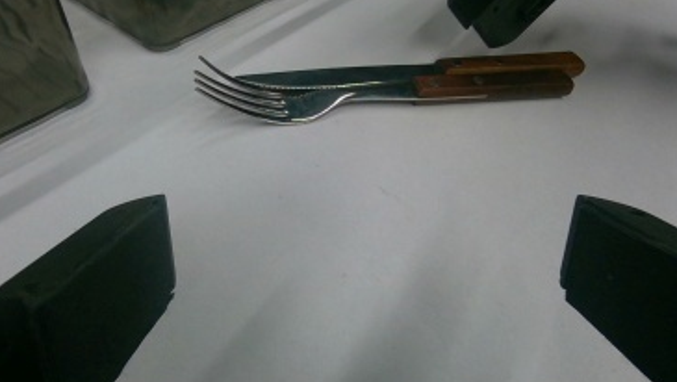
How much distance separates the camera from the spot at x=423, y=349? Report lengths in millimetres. The depth of the spot at x=423, y=349 is 131 millimetres.
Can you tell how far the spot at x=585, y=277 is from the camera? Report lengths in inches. In this image, the depth of the spot at x=585, y=277 is roughly 3 inches.
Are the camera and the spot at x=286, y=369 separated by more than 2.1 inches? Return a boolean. True
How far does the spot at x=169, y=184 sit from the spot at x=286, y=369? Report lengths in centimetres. The actual distance between the spot at x=286, y=369 and the spot at x=169, y=184 is close to 8 centimetres.
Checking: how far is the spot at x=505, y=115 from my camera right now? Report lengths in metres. Measured from the camera, the spot at x=505, y=115 is 0.21 metres away.
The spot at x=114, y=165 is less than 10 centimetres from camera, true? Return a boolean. False
